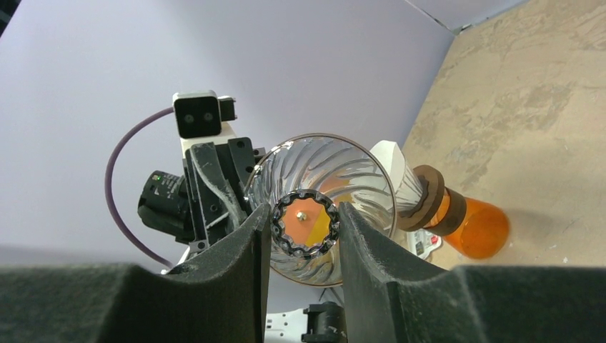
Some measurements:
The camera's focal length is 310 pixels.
**Question:** Estimate depth: the point at (486, 103). Reply in plain English.
**Answer:** 0.60 meters.

**Question:** Estimate depth: the point at (212, 190). Reply in plain English.
**Answer:** 0.25 meters.

**Question:** Estimate depth: the point at (155, 210). Reply in plain English.
**Answer:** 0.34 meters.

**Question:** Estimate depth: the point at (357, 13). Reply in plain English.
**Answer:** 0.80 meters.

